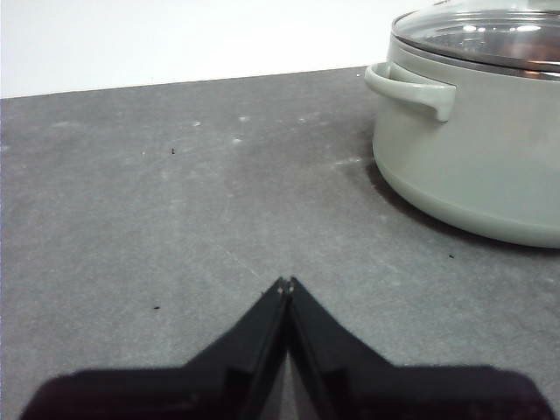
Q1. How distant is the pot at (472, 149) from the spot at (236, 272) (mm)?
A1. About 186 millimeters.

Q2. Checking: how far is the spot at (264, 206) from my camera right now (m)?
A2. About 0.368 meters.

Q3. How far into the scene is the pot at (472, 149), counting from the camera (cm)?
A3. About 26.7 centimeters.

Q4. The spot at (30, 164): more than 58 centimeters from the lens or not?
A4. No.

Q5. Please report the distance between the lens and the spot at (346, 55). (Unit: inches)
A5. About 29.7 inches.

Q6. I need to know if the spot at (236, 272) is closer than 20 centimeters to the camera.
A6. No.

